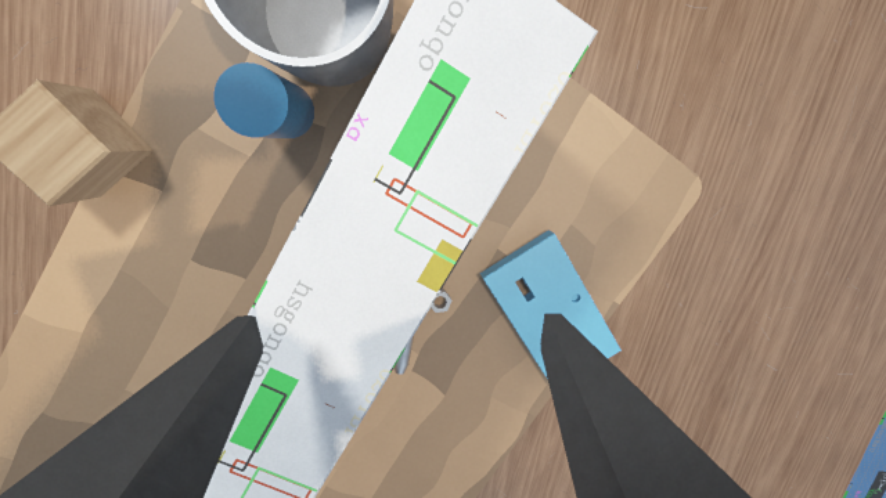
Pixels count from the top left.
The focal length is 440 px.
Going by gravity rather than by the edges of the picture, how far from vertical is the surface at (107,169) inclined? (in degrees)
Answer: About 0°
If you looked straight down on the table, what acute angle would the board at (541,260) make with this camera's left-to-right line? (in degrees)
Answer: About 58°
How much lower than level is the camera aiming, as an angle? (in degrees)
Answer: About 75°
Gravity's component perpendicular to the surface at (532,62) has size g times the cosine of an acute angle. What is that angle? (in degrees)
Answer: About 0°
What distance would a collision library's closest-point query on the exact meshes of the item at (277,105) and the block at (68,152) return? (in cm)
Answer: About 6.1 cm
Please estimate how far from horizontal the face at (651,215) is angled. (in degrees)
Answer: About 0°
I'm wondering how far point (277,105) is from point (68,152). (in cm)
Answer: About 10.5 cm
